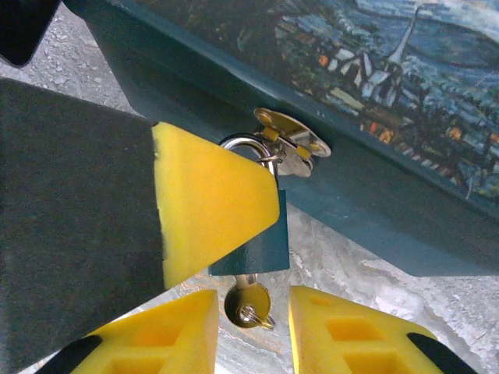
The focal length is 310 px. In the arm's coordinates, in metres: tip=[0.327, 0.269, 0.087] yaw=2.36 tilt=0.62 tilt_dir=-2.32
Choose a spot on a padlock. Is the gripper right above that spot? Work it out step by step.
Padlock: at (261, 248)
Spot straight below the gripper: (254, 302)
Offset right in the picture ≈ 0.002 m
Offset up in the picture ≈ 0.016 m
Picture right, in the arm's axes = (cos(yaw), sin(yaw)) = (cos(2.36), sin(2.36)) = (-0.710, 0.704)
Picture up, in the arm's axes = (-sin(yaw), cos(yaw)) = (-0.704, -0.710)
Move = offset right * picture right + offset up * picture up = 0.002 * (-0.710, 0.704) + 0.016 * (-0.704, -0.710) = (-0.013, -0.010) m
New position = tip + move = (0.327, 0.269) + (-0.013, -0.010) = (0.314, 0.259) m
Length of the move = sqrt((-0.013)^2 + (-0.010)^2) = 0.016 m
Lined up (within 0.02 m)? 0.016 < 0.02, so yes
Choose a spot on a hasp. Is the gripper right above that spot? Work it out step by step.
Hasp: at (292, 141)
Spot straight below the gripper: (254, 302)
Offset right in the picture ≈ 0.013 m
Offset up in the picture ≈ 0.048 m
Picture right, in the arm's axes = (cos(yaw), sin(yaw)) = (cos(2.36), sin(2.36)) = (-0.710, 0.704)
Picture up, in the arm's axes = (-sin(yaw), cos(yaw)) = (-0.704, -0.710)
Move = offset right * picture right + offset up * picture up = 0.013 * (-0.710, 0.704) + 0.048 * (-0.704, -0.710) = (-0.043, -0.025) m
New position = tip + move = (0.327, 0.269) + (-0.043, -0.025) = (0.284, 0.244) m
Length of the move = sqrt((-0.043)^2 + (-0.025)^2) = 0.050 m
Lined up (within 0.02 m)? 0.050 >= 0.02, so no
